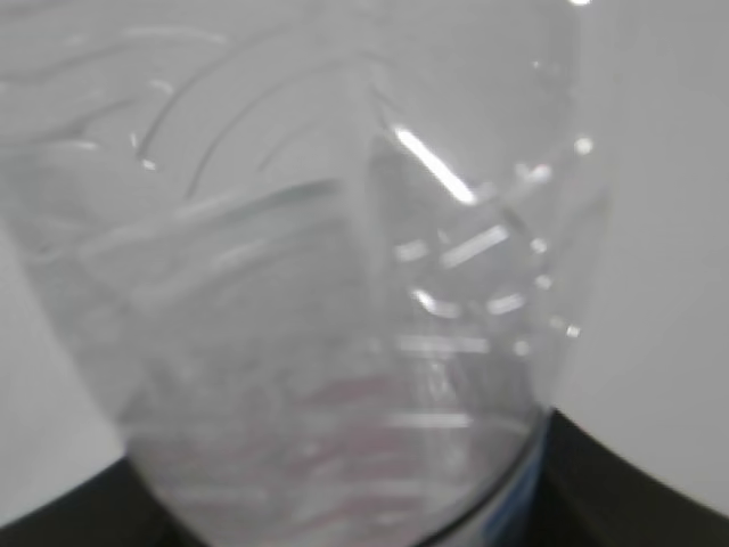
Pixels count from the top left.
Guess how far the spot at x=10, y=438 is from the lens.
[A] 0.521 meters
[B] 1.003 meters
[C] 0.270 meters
[C] 0.270 meters
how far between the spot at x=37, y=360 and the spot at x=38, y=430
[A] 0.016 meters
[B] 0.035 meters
[B] 0.035 meters
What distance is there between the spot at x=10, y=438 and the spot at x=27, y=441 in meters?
0.008 meters
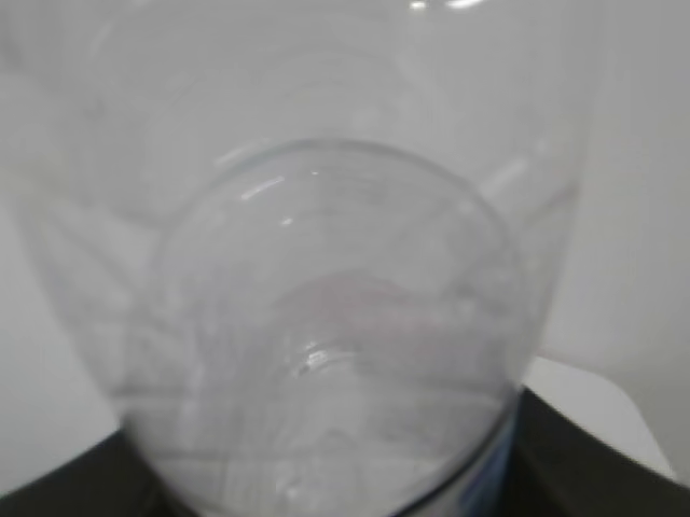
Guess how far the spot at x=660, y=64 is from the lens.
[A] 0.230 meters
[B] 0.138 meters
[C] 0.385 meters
[C] 0.385 meters
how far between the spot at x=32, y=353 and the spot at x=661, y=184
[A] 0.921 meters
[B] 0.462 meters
[B] 0.462 meters
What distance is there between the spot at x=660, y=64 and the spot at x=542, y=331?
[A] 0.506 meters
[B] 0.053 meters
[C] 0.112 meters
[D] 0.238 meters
[D] 0.238 meters
